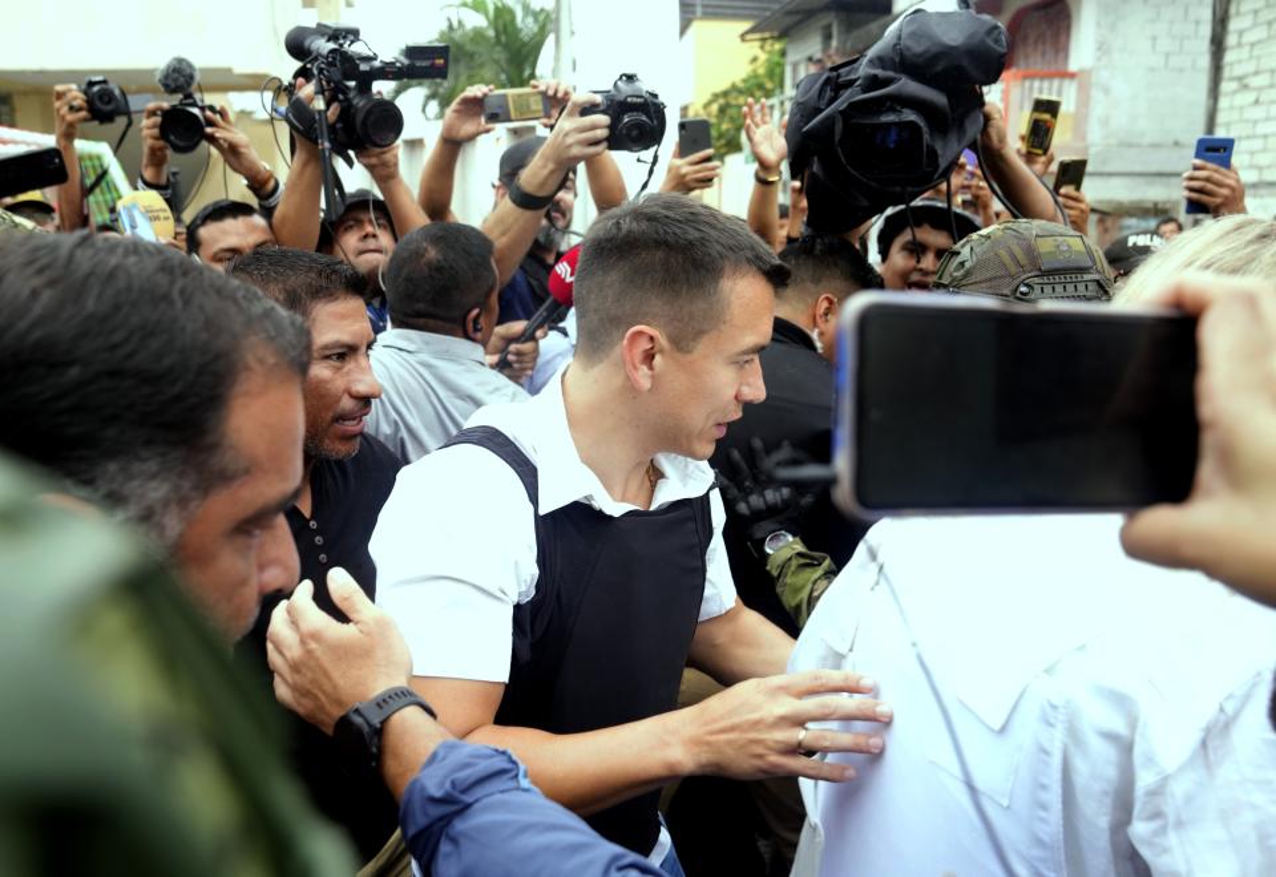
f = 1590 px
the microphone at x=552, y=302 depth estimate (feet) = 10.0
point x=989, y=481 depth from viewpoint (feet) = 4.1
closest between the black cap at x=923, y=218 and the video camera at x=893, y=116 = video camera
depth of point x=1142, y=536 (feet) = 4.2
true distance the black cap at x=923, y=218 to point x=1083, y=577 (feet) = 4.8
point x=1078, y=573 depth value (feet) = 5.1
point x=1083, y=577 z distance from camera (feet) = 5.1
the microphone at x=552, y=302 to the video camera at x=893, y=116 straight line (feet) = 2.9
